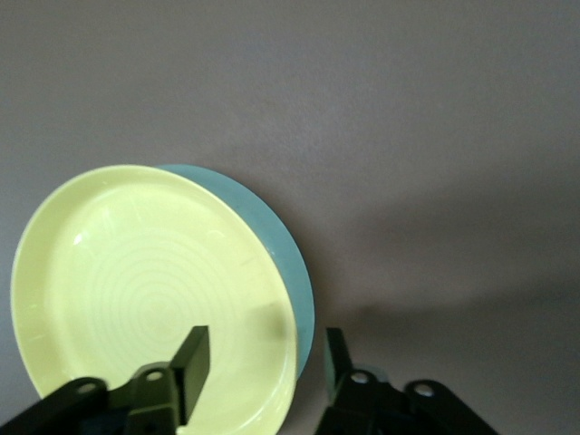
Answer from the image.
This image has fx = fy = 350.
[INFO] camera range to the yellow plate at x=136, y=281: 22.4 centimeters
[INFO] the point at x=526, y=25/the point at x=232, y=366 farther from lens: the point at x=232, y=366
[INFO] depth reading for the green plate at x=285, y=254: 20.0 centimeters
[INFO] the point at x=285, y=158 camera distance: 20.6 centimeters
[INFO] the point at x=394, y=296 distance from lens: 19.5 centimeters
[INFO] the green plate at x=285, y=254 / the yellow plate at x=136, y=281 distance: 10.1 centimeters
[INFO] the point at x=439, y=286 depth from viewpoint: 18.8 centimeters
